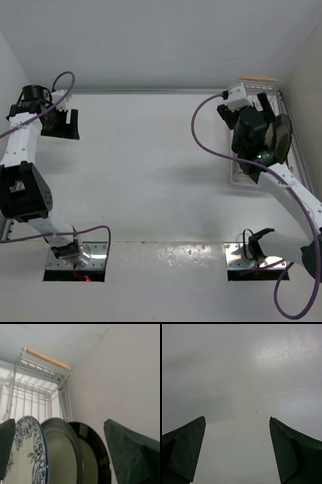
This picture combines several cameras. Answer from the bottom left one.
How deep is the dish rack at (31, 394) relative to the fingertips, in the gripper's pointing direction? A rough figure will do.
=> 12 inches
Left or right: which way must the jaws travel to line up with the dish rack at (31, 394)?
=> Left
